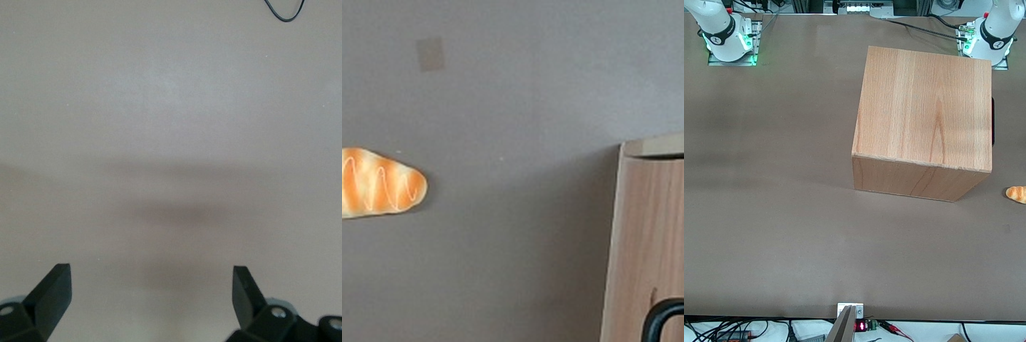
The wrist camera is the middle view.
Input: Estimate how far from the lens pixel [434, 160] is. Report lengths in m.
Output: Depth: 0.586 m.
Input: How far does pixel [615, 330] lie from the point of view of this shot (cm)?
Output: It's 54.7 cm away.
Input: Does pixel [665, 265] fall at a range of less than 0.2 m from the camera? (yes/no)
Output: no
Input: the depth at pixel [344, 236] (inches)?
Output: Estimated at 22.9 in.
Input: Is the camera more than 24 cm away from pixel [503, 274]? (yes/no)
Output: yes
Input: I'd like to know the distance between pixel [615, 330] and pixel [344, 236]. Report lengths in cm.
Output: Somewhere around 26.8 cm.
